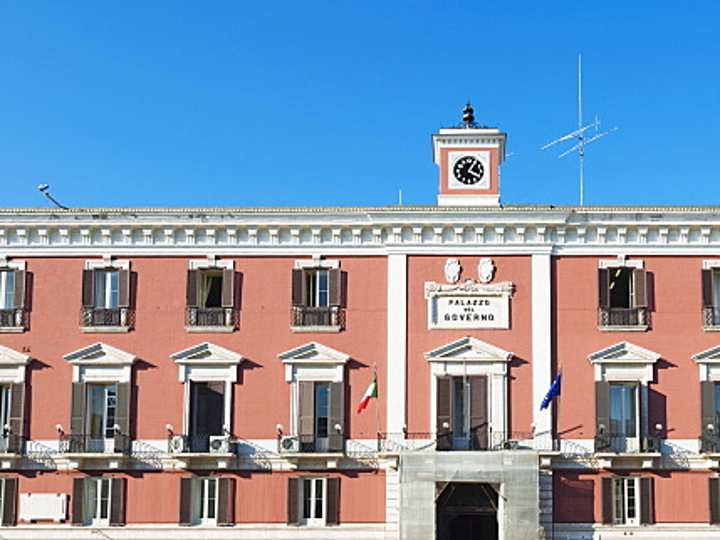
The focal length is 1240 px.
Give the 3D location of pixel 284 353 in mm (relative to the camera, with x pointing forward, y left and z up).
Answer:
(47022, 2809, -3136)

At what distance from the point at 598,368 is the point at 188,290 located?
1583 centimetres

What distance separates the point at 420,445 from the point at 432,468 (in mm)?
1395

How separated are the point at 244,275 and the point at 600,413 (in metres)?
14.5

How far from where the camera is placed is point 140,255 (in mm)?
48576

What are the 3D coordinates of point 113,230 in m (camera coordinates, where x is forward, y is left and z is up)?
(48.54, 9.37, 1.48)

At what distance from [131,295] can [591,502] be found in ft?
62.3

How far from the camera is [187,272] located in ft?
158

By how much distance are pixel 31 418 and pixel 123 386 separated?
3.67 m

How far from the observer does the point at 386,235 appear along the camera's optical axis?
4754cm

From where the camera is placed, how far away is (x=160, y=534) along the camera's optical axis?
46.2 m

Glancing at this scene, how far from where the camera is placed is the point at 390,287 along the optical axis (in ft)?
155

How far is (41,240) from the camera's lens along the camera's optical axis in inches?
1922

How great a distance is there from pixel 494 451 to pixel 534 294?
6.25 metres

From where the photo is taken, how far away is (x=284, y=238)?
4800 centimetres

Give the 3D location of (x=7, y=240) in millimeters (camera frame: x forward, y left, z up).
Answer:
(48970, 13428, 1095)

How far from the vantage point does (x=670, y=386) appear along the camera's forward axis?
149ft

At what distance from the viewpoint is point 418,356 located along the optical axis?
152ft
